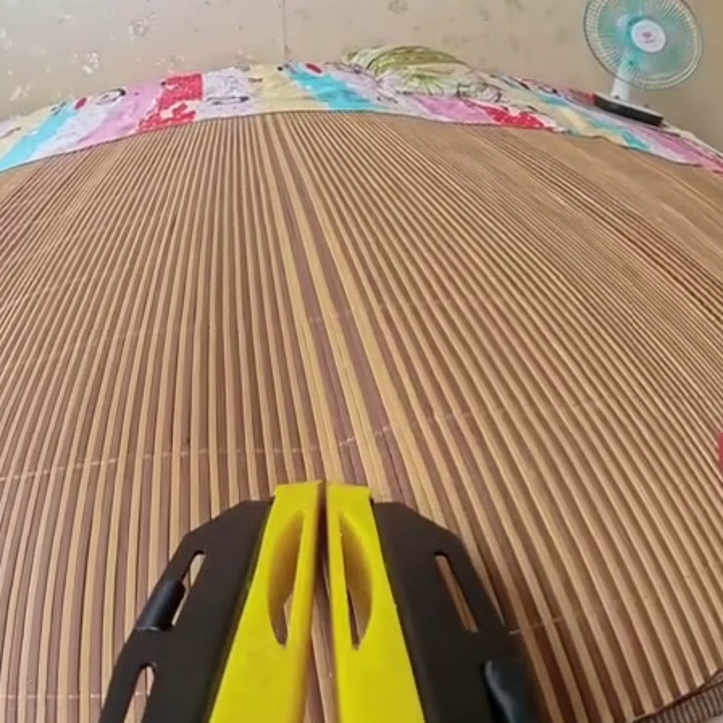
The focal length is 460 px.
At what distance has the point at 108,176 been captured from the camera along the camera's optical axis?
21.79 inches

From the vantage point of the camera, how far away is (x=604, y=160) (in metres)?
0.75

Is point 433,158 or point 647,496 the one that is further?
point 433,158

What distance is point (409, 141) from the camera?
2.170 ft

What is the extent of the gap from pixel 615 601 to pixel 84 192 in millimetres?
663

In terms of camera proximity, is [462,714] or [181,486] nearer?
[462,714]

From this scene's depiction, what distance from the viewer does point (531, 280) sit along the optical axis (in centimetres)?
34.5

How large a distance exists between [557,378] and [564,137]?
813 mm

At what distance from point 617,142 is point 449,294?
0.91m

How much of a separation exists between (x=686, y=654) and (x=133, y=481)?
248mm

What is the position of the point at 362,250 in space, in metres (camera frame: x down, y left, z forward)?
(-0.086, -0.001, 0.356)

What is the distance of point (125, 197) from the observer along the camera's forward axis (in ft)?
1.56

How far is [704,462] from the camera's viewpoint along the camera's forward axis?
0.21 m

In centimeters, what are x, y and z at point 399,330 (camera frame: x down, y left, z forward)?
(-1.9, -2.2, 27.8)

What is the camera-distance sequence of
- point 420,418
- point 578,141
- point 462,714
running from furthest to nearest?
1. point 578,141
2. point 420,418
3. point 462,714

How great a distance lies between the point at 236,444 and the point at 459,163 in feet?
1.72

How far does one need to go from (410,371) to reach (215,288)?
151 mm

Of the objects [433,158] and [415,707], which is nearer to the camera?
[415,707]

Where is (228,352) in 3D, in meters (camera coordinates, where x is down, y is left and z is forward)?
(-0.007, 0.074, 0.254)

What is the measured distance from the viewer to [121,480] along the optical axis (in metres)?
0.18

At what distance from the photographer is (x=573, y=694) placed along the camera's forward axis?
0.390ft

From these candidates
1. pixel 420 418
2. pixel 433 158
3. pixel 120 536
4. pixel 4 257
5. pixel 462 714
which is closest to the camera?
pixel 462 714

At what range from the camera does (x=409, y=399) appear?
23.1cm
